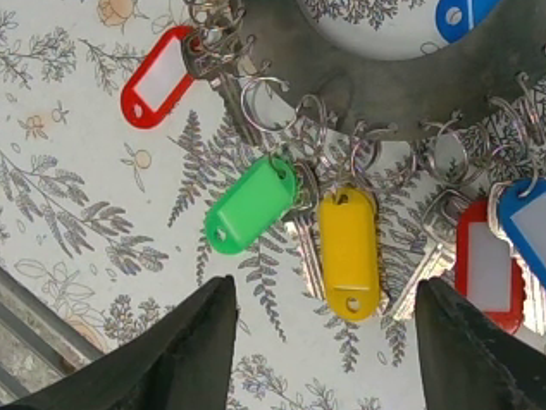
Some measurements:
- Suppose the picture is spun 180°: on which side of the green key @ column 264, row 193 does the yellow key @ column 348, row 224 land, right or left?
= left
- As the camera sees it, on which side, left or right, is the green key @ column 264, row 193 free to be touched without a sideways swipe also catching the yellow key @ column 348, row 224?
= left
